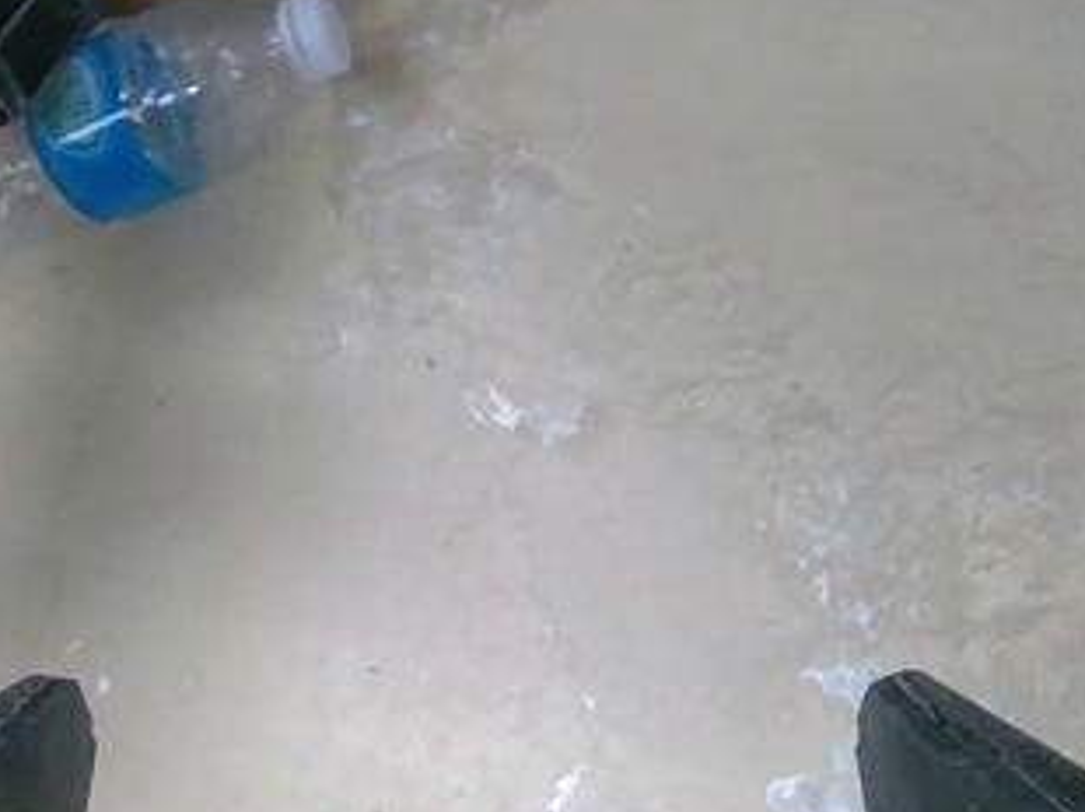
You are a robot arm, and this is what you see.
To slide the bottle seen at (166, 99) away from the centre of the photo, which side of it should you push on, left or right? right
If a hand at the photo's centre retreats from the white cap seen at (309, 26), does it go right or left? right
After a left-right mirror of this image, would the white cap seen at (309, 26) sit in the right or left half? right
